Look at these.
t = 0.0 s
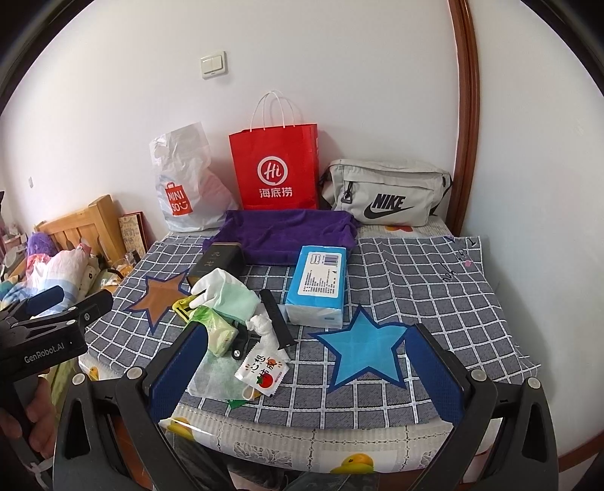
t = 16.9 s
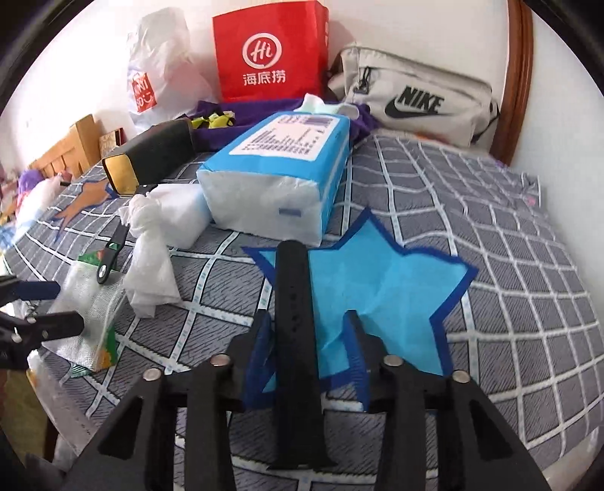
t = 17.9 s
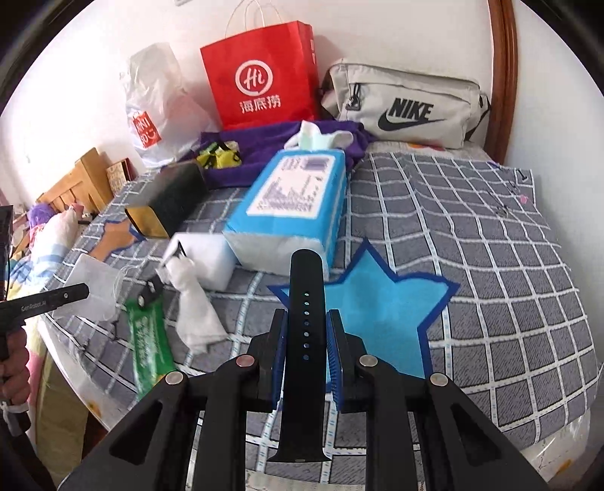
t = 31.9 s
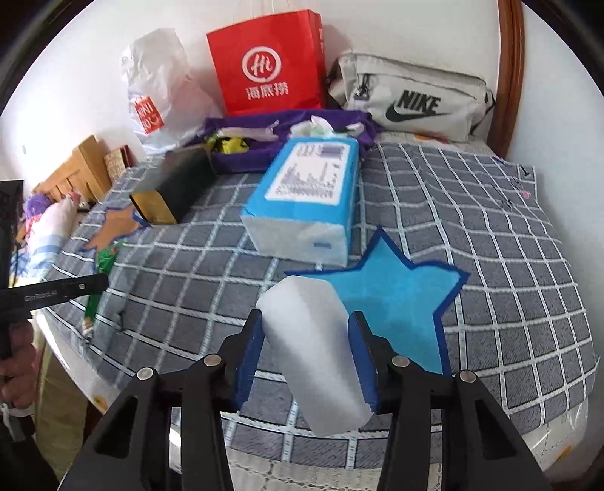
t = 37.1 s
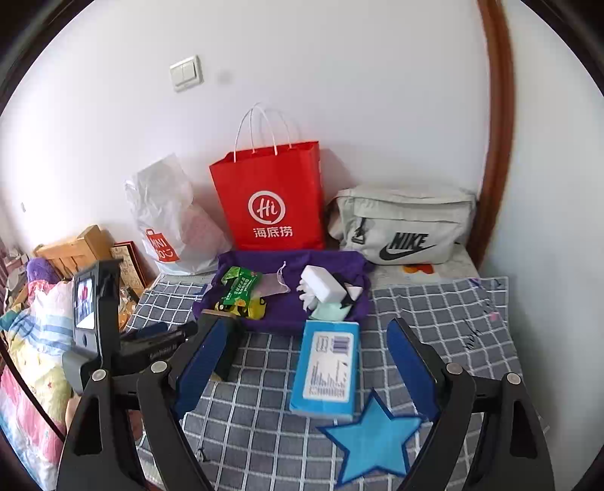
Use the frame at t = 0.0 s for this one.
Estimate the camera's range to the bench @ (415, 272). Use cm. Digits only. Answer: 47.1
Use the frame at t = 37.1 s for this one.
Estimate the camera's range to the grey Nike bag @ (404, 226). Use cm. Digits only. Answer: 48.2
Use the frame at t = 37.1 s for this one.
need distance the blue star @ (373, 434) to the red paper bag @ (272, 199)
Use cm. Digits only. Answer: 48.3
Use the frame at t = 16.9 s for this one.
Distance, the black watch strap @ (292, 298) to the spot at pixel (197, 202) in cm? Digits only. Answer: 10.3
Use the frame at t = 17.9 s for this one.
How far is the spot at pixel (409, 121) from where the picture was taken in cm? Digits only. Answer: 37.1
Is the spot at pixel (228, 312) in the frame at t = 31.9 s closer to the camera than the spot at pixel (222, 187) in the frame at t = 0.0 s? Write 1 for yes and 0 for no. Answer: 1
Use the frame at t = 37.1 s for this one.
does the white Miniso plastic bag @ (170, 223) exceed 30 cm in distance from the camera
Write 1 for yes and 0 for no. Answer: 1
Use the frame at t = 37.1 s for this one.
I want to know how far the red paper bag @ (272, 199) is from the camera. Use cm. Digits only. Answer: 49.1
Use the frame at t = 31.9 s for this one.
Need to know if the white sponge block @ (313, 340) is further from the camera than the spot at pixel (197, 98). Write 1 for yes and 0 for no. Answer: 0
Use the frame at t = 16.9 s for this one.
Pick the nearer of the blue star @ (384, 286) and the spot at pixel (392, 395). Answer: spot at pixel (392, 395)
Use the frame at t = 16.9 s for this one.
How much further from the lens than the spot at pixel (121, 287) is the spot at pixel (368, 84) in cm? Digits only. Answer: 20.9
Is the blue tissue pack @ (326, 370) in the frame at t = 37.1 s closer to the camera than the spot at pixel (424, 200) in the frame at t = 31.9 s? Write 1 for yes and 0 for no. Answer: 0
